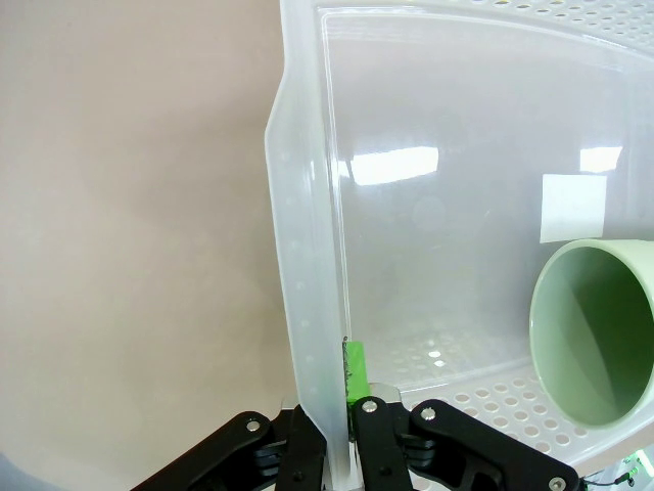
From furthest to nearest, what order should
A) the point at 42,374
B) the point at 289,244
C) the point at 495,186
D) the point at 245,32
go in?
the point at 42,374, the point at 495,186, the point at 245,32, the point at 289,244

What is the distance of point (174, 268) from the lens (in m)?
0.191

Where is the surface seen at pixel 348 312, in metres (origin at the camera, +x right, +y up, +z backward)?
(0.012, -0.033, -0.198)

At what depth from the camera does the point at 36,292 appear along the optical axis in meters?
0.199

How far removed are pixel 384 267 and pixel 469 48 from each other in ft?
0.401

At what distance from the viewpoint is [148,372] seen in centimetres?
21.3

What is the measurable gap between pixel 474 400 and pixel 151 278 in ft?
0.654

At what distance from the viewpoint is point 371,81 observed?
163 mm

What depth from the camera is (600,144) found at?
18.2 cm

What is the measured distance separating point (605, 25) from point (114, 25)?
0.903ft

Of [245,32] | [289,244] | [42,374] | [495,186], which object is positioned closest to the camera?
[289,244]

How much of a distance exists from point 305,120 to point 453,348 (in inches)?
6.89

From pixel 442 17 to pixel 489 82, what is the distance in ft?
0.135

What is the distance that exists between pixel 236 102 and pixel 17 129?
0.501 feet

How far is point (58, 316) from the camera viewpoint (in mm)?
203

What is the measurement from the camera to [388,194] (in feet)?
0.599

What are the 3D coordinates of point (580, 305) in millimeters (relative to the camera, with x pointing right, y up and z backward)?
(162, -35, -196)

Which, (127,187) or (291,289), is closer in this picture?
(291,289)

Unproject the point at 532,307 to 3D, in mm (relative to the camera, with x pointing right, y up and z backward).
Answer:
(122, -33, -194)

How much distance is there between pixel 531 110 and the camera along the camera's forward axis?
0.565 feet

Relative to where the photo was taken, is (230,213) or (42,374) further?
(42,374)

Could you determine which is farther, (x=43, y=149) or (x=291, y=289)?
(x=43, y=149)

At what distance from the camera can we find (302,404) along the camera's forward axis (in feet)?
0.314
